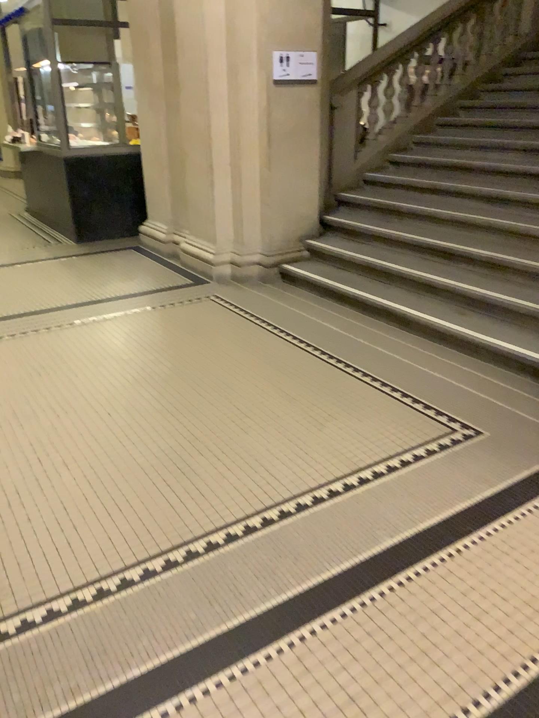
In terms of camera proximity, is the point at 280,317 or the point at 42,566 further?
the point at 280,317

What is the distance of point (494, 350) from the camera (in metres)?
3.62

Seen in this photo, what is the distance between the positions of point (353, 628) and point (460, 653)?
31cm

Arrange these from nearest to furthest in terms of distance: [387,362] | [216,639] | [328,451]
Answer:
1. [216,639]
2. [328,451]
3. [387,362]

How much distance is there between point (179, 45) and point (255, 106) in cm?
87

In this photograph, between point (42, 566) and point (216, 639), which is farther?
point (42, 566)

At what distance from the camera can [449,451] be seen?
2693mm

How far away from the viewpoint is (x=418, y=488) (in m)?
2.44

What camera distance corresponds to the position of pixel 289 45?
4.80m

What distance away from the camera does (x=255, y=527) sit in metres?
2.23

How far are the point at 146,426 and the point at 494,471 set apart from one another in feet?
5.32

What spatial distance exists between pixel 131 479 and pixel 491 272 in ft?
9.81

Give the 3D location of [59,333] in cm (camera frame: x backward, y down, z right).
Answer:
(-415, -12, -145)

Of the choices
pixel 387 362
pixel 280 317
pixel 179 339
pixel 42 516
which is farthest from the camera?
pixel 280 317

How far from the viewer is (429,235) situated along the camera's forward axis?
15.2ft

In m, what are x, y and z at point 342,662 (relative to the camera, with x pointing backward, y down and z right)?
(-1.68, 0.88, 0.21)

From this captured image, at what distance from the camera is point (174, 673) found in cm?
165

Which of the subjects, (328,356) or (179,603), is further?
(328,356)

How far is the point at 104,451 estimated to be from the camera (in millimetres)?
2732

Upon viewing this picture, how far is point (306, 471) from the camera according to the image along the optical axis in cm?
256

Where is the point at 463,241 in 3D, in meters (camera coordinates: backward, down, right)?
(-4.45, -0.82, 1.45)

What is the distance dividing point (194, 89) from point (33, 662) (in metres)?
4.48

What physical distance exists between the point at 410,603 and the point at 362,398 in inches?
56.6
